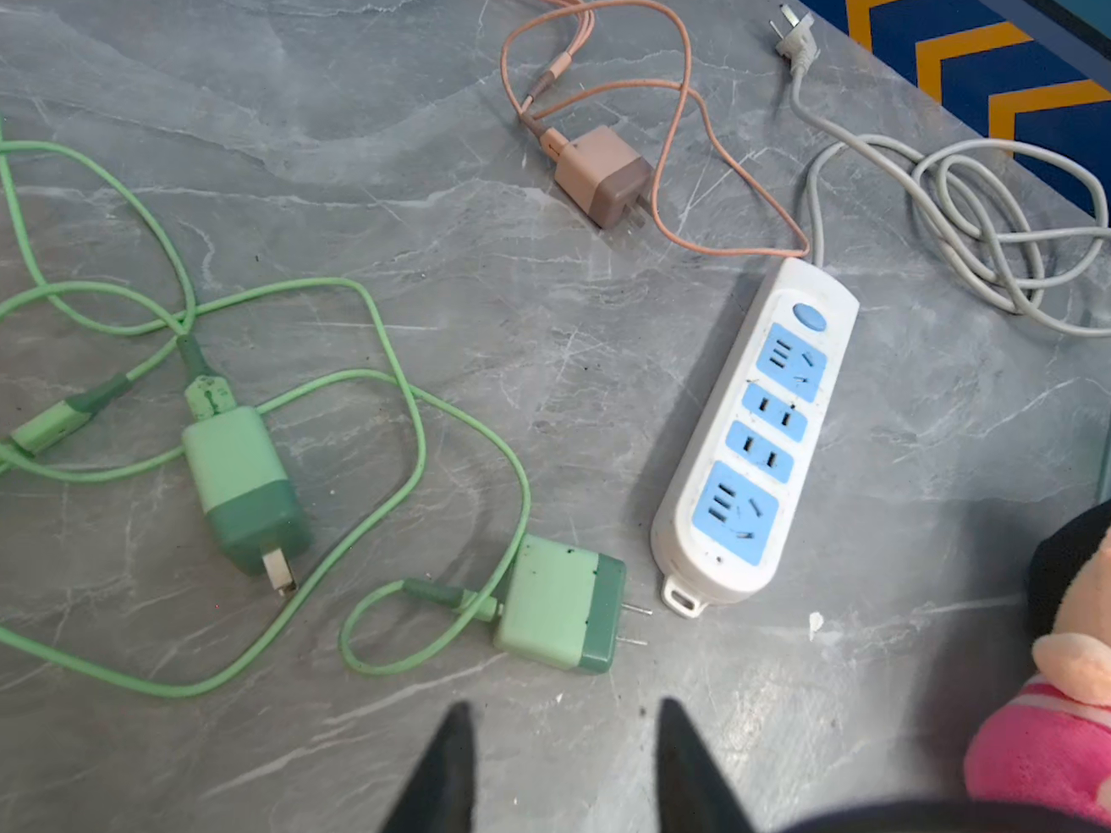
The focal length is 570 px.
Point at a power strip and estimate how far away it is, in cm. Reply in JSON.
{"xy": [724, 517], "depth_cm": 24.8}
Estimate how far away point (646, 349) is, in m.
0.313
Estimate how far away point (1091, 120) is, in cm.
50.6
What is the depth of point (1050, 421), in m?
0.369
